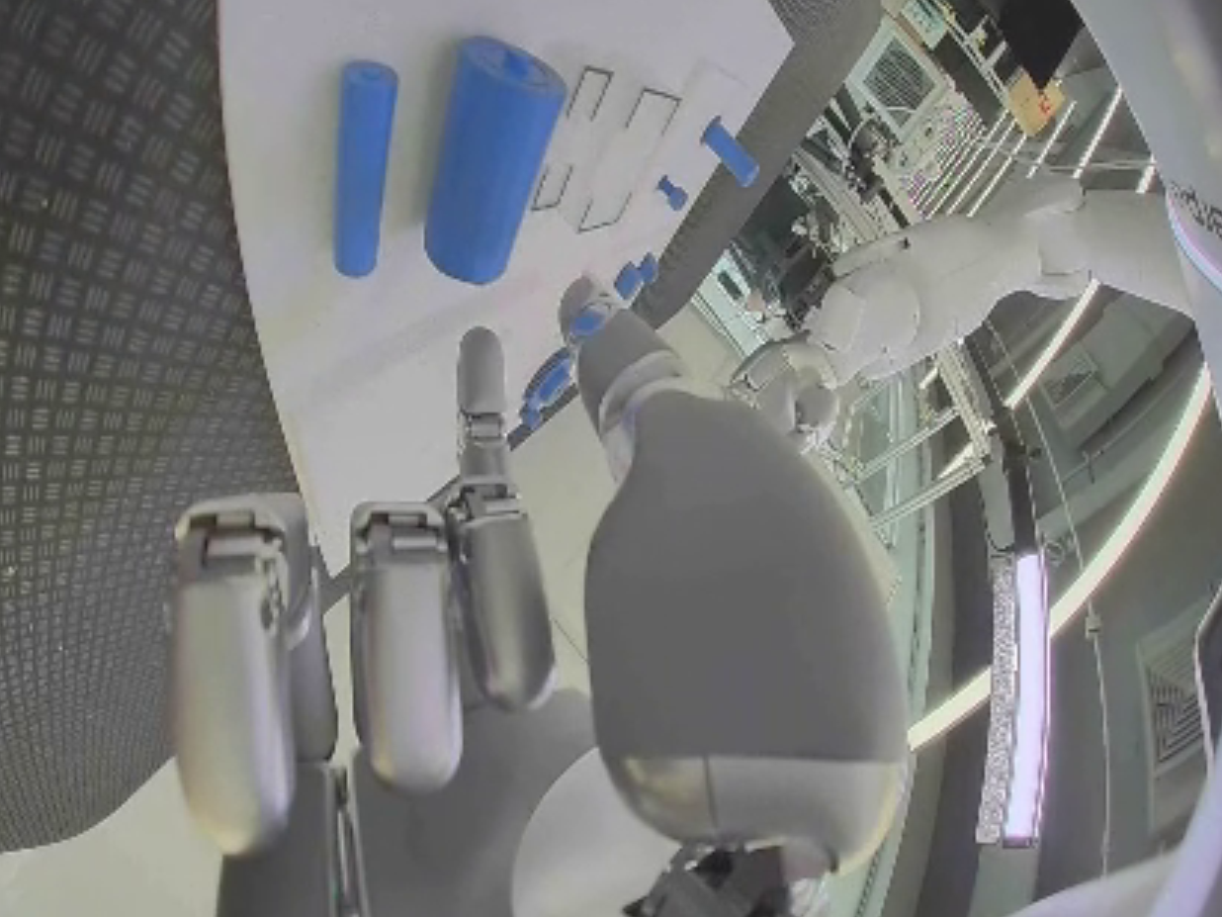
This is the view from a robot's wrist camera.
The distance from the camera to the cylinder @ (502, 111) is 94 mm.
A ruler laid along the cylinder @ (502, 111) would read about 66 mm.
